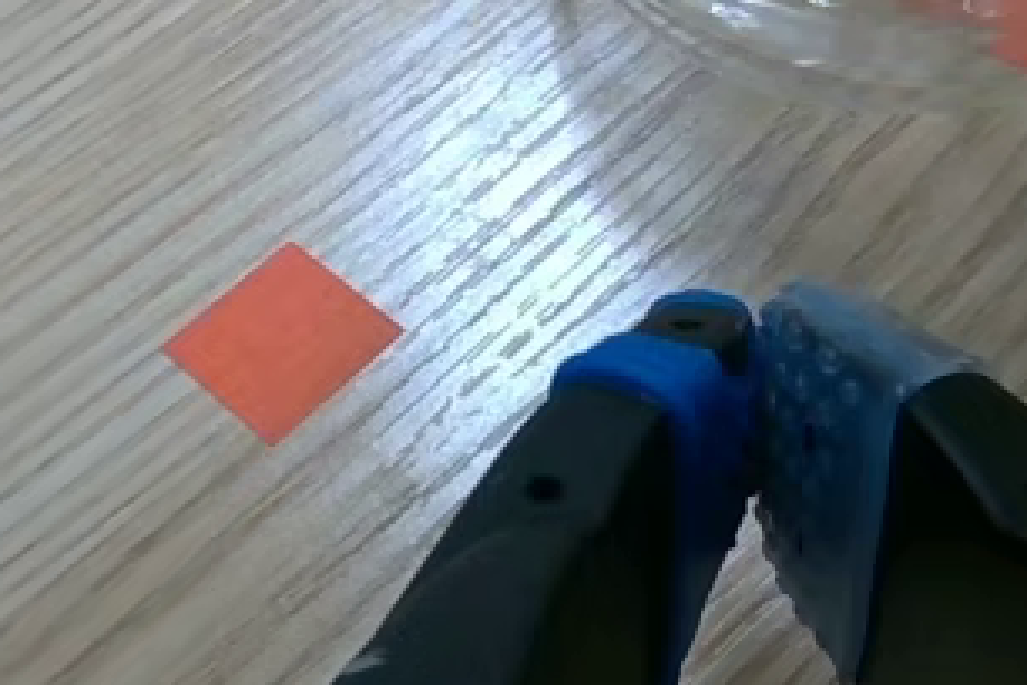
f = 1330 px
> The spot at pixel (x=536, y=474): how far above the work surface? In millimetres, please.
Roughly 45 mm.
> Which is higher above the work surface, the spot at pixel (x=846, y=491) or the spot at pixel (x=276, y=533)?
The spot at pixel (x=846, y=491).
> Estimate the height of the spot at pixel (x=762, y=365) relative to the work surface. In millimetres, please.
Roughly 24 mm.
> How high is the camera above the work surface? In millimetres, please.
Roughly 131 mm.
